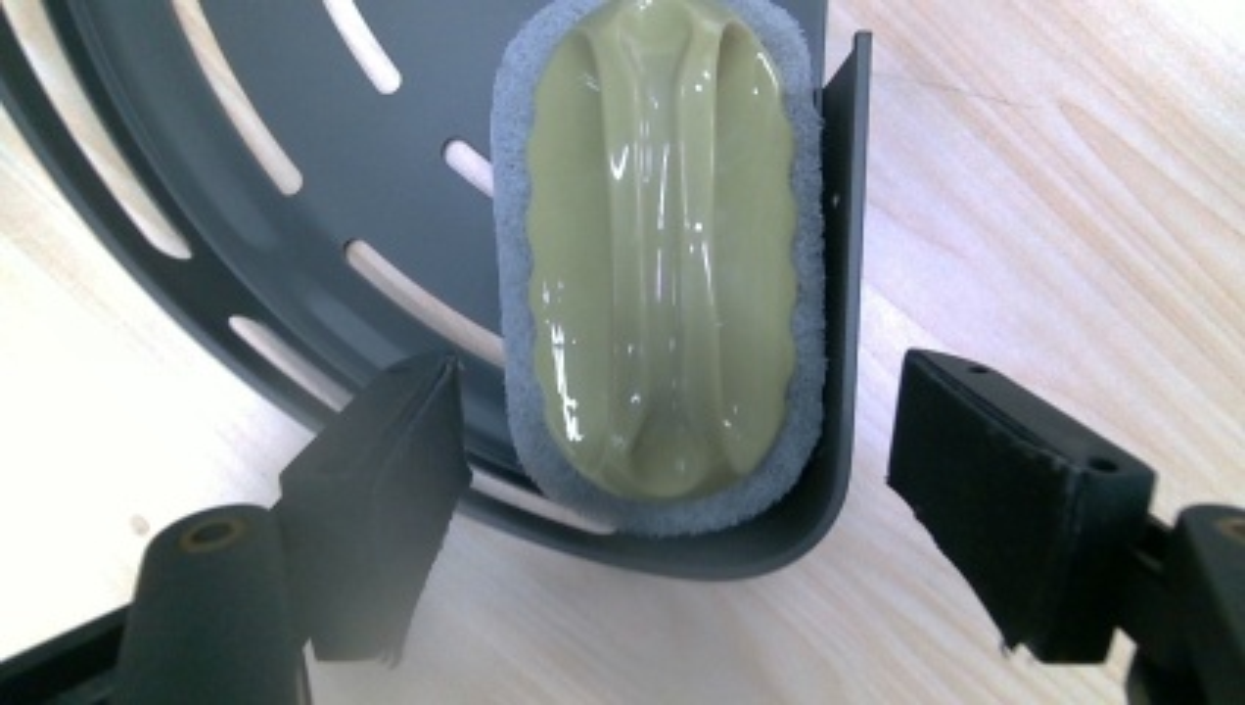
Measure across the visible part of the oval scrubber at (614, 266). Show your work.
Actual size ~ 7.7 cm
Endpoints: (499, 269), (819, 263)
Size in pixels = sqrt((819 - 499)**2 + (269 - 263)**2) = 320 px
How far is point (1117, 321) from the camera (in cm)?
17.5
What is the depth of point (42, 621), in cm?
19.8
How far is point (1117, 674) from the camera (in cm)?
18.4
